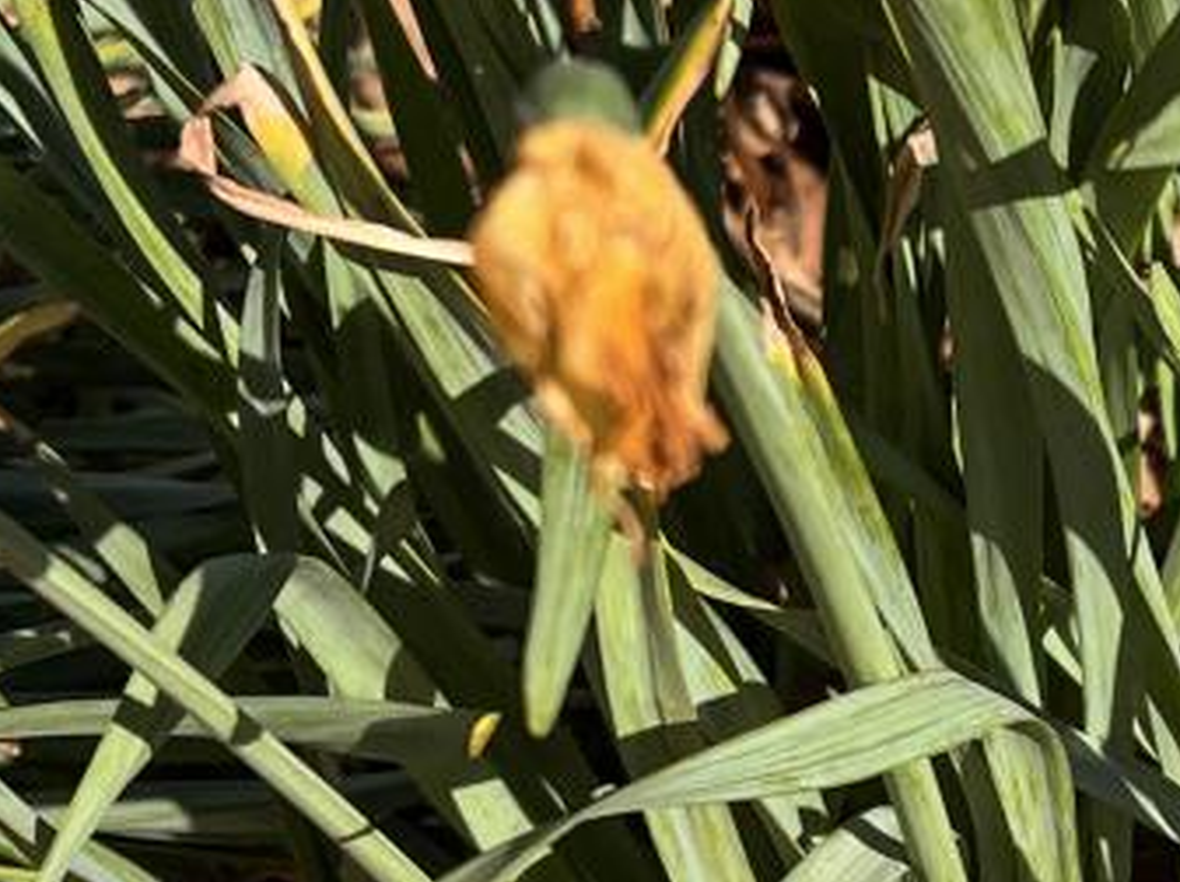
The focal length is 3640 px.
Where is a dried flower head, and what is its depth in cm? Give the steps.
Position in the image: (604, 299)
Edge pixels: (551, 120), (667, 491)
Size in pixels = sqrt((667 - 551)^2 + (491 - 120)^2) = 389 px
Real size: about 4.4 cm
Depth = focal length * real size / size in pixels = 3640 * 4.4 / 389 = 41.2 cm
